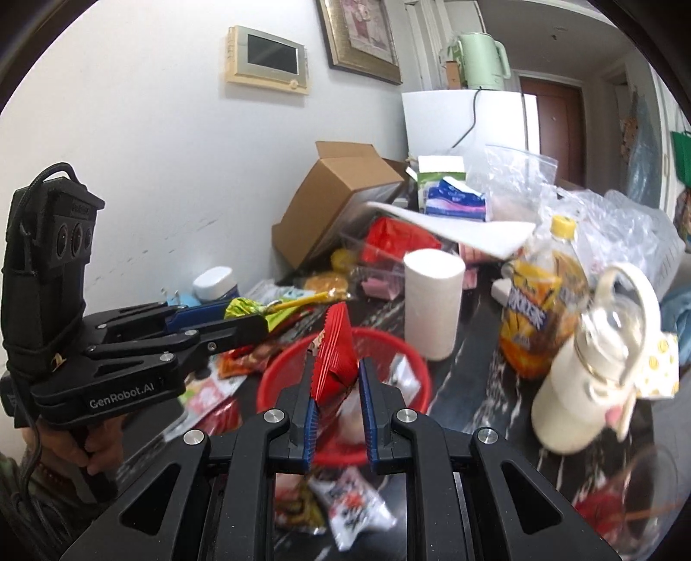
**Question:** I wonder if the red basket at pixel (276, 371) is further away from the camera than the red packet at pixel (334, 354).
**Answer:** yes

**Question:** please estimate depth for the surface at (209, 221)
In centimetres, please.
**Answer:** Maybe 43.6 centimetres.

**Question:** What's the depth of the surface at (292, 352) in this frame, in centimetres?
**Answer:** Roughly 31.5 centimetres from the viewpoint.

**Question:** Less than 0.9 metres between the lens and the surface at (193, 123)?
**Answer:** yes

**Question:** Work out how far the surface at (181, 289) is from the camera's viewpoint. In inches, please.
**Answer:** About 16.4 inches.

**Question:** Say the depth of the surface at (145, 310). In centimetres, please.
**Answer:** I'd estimate 15.5 centimetres.

